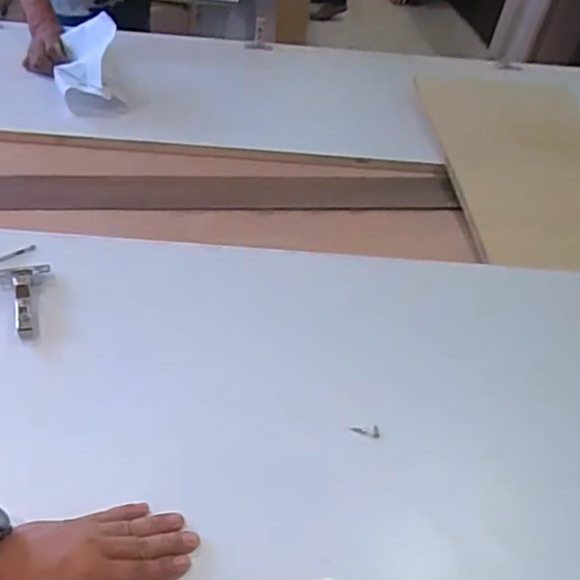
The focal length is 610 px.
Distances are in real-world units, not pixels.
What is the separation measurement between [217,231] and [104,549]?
497mm

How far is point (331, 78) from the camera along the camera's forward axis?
1.286 m

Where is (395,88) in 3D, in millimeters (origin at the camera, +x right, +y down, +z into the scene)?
(207, -401, 1266)

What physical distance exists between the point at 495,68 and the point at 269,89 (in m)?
0.506

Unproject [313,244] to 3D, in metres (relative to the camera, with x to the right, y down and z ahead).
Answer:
(0.032, -0.063, 0.865)

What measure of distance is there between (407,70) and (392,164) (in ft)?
1.120

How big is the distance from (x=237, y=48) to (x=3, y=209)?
2.377 feet

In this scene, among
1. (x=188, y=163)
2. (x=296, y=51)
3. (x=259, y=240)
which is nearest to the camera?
(x=259, y=240)

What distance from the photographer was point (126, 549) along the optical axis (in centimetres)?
45.0

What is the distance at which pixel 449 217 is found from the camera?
0.959 meters

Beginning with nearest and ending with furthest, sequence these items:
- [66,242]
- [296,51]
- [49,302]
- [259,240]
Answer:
[49,302], [66,242], [259,240], [296,51]

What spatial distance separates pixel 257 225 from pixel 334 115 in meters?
0.496

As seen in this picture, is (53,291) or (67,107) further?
(67,107)

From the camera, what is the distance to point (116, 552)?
0.443 metres

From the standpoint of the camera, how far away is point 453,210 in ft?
3.182

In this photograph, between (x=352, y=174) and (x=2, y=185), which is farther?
(x=352, y=174)

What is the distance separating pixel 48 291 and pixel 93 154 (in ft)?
1.134

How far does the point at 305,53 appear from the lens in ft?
4.370

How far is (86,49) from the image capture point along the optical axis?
103.1cm

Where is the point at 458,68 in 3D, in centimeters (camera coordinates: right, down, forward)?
(35.2, -46.7, 135.9)

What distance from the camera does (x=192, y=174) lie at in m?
0.940

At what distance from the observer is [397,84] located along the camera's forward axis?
126.5 cm

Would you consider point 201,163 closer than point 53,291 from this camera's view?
No
